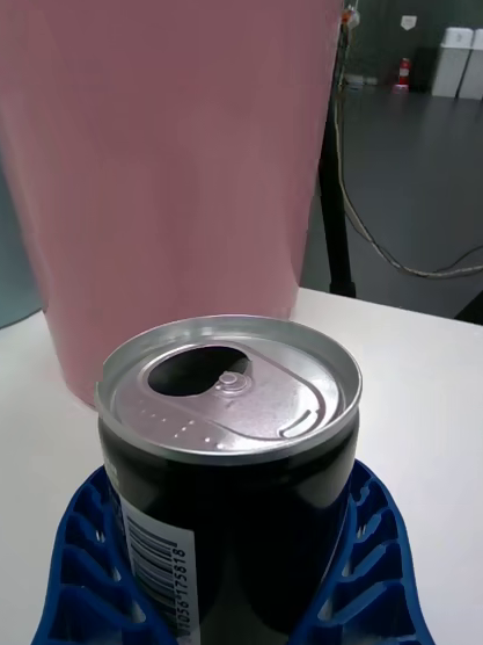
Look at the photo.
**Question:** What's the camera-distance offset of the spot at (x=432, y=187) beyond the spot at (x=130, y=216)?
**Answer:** 279.0 centimetres

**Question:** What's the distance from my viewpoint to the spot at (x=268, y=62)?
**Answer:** 14.7 centimetres

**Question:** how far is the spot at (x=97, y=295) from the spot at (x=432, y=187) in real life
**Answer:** 317.7 centimetres

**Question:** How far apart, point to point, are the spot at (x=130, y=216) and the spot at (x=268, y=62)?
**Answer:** 7.1 centimetres

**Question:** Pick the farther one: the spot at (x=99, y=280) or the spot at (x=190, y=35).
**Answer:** The spot at (x=99, y=280)

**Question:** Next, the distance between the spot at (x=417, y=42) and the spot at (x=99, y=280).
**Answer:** 633.6 centimetres

